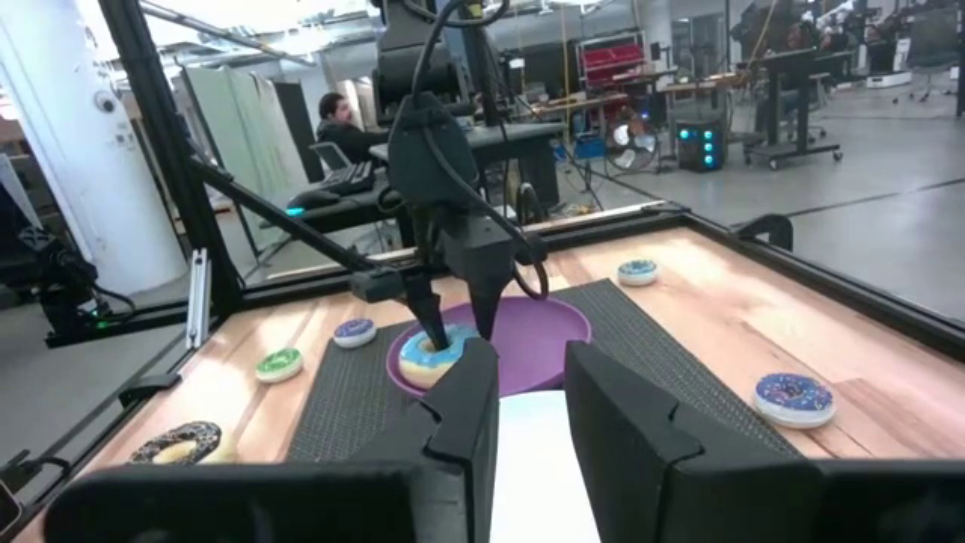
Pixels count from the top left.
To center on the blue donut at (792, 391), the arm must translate right.
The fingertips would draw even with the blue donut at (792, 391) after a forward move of 0.20 m.
